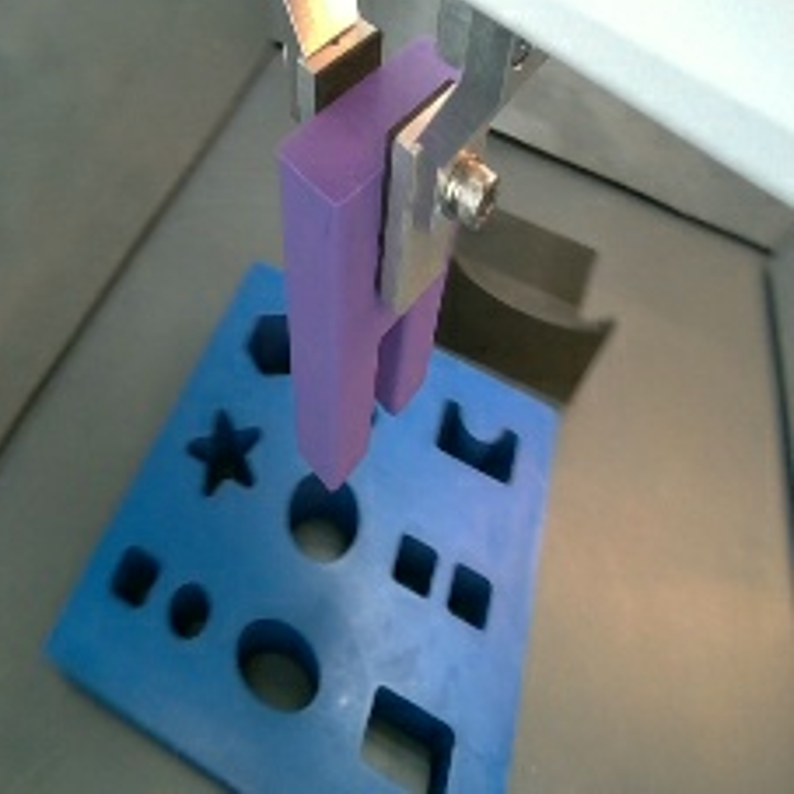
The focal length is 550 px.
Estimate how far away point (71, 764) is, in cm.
29.1
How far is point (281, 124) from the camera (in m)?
0.561
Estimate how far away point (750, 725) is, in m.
0.332
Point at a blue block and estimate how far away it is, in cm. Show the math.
Position in the image: (417, 631)
Edge pixels: (141, 472), (523, 663)
Apparent size = √((523 − 141)² + (663 − 472)²) = 427 px
Physical size ≈ 22.5 cm
Depth = focal length × physical size ÷ apparent size = 550 × 22.5 ÷ 427 = 29.0 cm
